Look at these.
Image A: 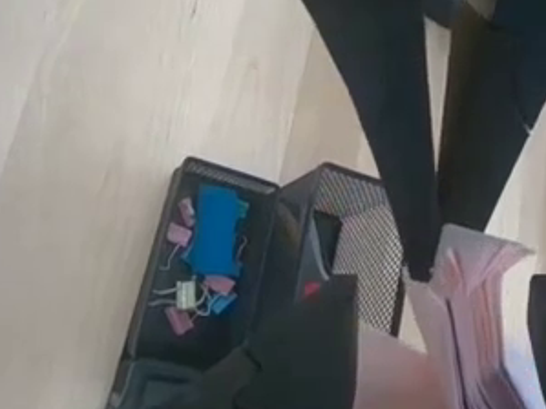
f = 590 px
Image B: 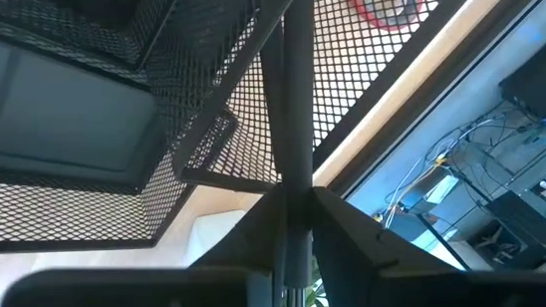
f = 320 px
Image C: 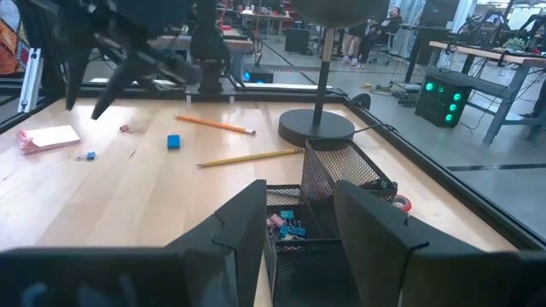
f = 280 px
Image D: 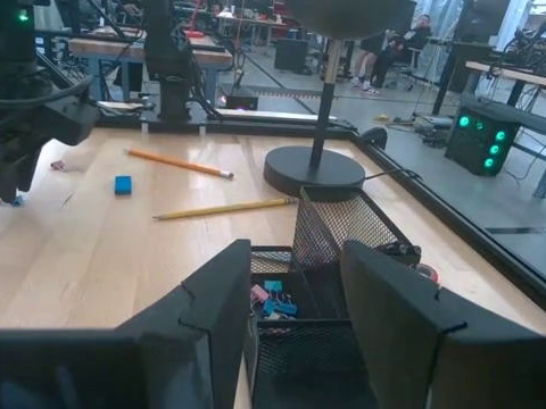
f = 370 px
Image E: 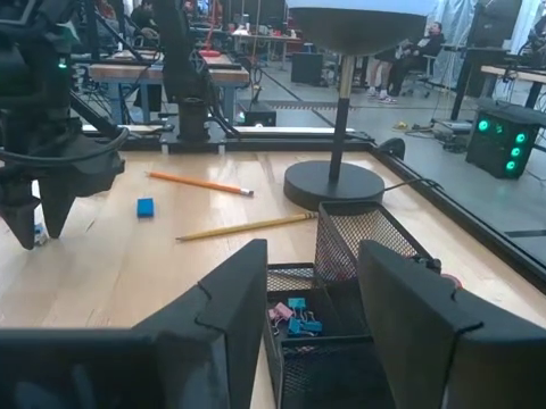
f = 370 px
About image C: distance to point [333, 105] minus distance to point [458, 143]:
-70.6 inches
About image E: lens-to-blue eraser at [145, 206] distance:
19.0 inches
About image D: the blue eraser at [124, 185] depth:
18.6 inches
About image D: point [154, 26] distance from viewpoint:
23.3 inches
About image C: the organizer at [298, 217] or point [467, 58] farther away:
point [467, 58]
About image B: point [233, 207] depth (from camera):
12.5 inches
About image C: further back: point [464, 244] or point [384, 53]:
point [384, 53]
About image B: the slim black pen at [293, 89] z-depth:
3.9 inches
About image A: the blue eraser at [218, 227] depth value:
13.1 inches
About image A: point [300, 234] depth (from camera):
11.2 inches
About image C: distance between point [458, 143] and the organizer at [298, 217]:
109.1 inches
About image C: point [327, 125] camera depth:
21.6 inches
